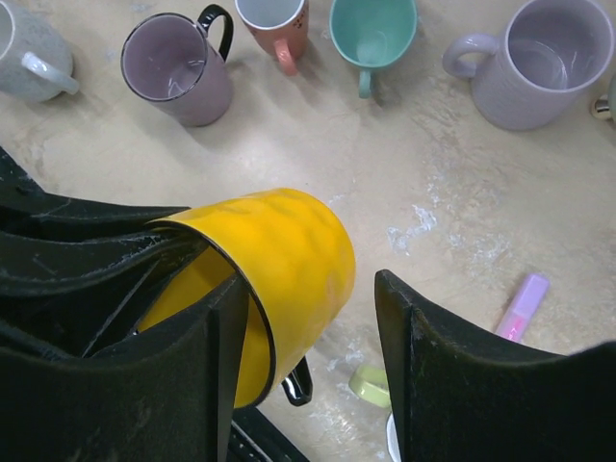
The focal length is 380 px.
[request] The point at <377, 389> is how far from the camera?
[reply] ~31.4 centimetres
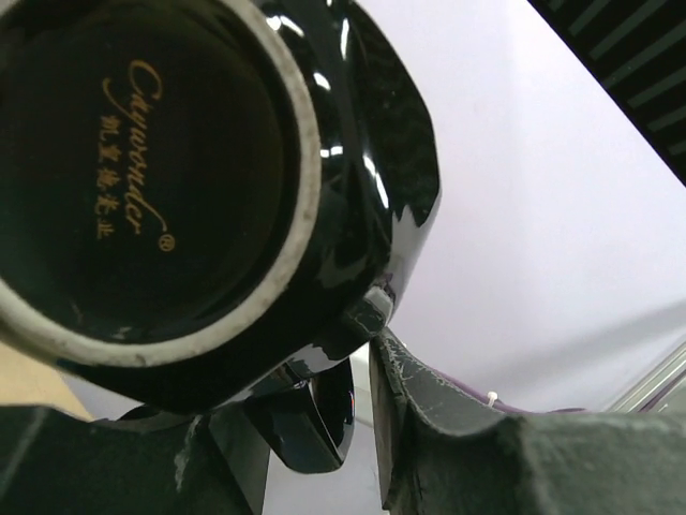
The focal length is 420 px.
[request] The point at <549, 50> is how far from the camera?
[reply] ~63.7 centimetres
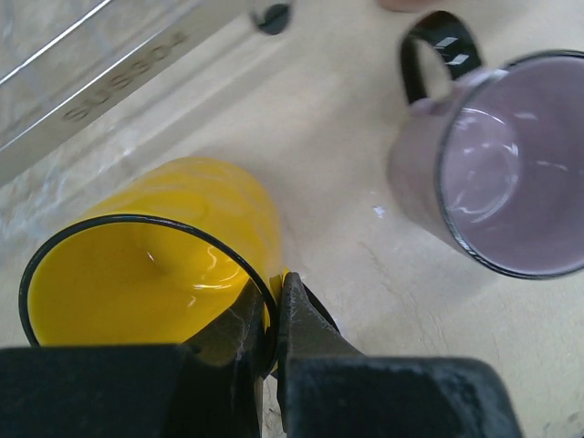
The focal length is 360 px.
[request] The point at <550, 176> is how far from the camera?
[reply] ~18.4 centimetres
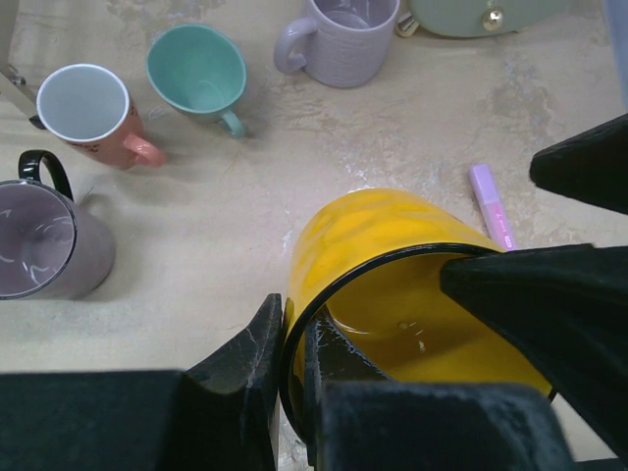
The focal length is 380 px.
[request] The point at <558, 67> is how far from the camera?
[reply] ~48.3 centimetres
